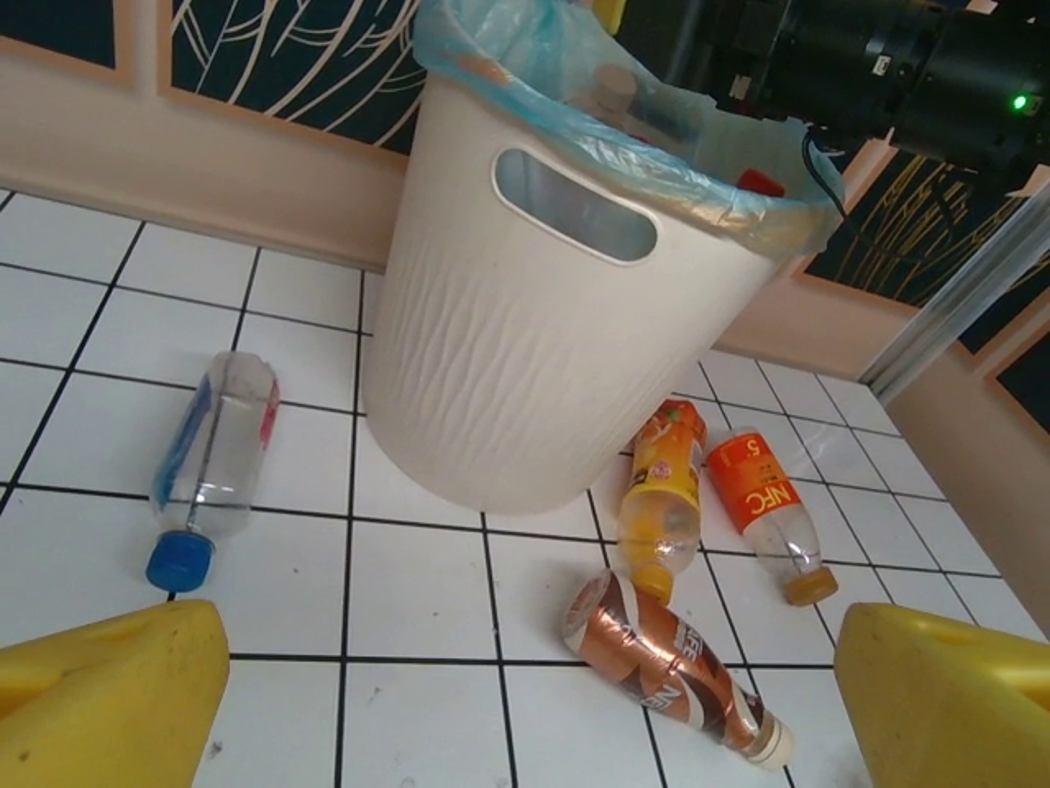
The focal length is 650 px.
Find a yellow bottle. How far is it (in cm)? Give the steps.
Pixel: (661, 501)
Edges: (623, 499), (698, 503)
Size in the image = √((698 - 623)² + (503 - 499)²) = 75 px
Actual size ≈ 5.8 cm
Depth = focal length × actual size / size in the image = 650 × 5.8 / 75 = 50.3 cm
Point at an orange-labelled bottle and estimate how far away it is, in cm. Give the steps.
Pixel: (757, 491)
Edges: (728, 434), (812, 602)
Size in the image = √((812 - 728)² + (602 - 434)²) = 188 px
Actual size ≈ 15.7 cm
Depth = focal length × actual size / size in the image = 650 × 15.7 / 188 = 54.3 cm
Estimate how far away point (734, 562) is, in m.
0.560
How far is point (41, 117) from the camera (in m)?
0.555
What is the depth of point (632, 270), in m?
0.329
